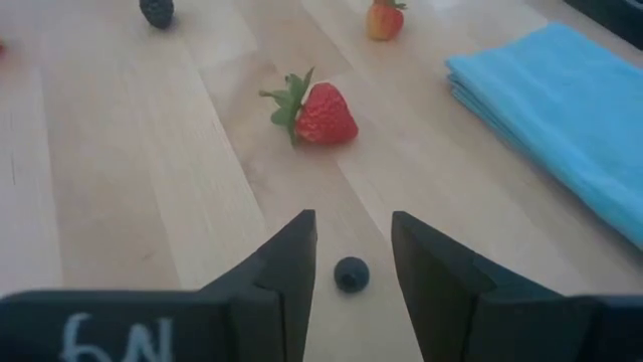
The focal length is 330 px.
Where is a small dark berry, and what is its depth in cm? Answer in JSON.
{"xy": [351, 274], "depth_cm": 14.0}
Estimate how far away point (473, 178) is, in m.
0.175
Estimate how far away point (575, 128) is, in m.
0.180
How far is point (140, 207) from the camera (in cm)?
16.3
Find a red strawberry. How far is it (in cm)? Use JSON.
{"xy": [316, 114], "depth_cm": 16.1}
